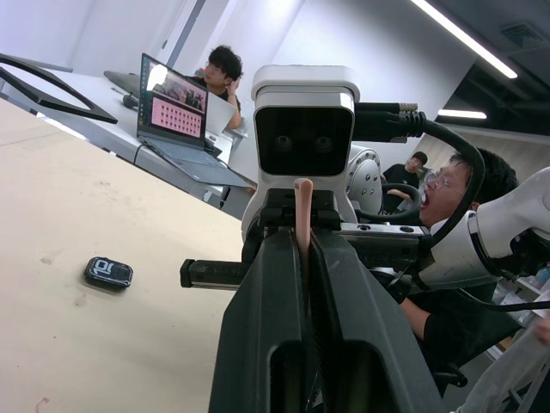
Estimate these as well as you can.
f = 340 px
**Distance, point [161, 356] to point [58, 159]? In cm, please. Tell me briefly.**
Approximately 37 centimeters.

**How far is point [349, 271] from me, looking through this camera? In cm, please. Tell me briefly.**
Approximately 7 centimeters.

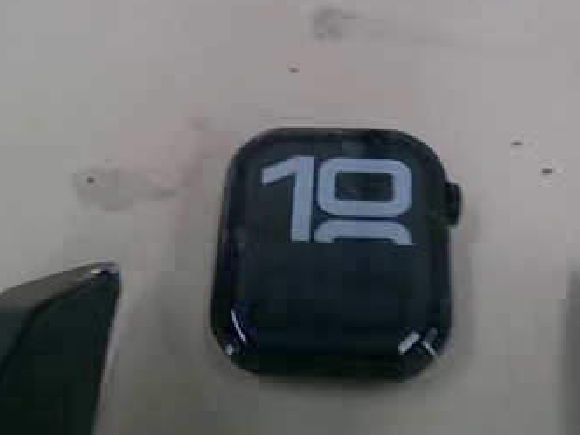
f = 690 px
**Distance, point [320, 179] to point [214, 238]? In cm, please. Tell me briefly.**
Approximately 2 centimeters.

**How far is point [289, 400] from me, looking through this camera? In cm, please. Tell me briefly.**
Approximately 10 centimeters.

